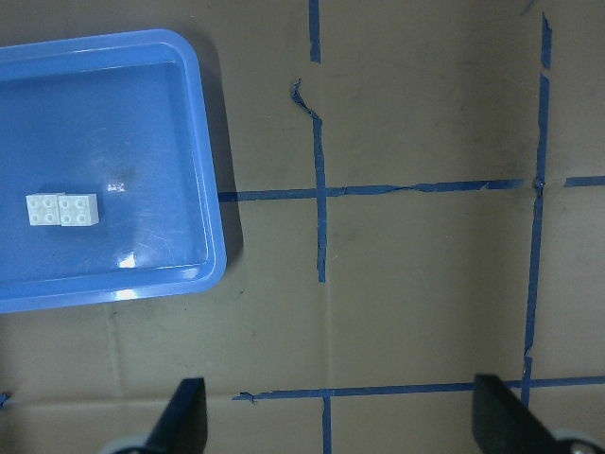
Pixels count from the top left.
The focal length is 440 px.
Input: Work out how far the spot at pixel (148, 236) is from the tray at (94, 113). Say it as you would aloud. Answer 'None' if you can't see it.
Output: Fourteen centimetres.
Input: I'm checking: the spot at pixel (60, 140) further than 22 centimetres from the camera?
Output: Yes.
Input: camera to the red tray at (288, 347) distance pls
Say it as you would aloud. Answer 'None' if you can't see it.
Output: None
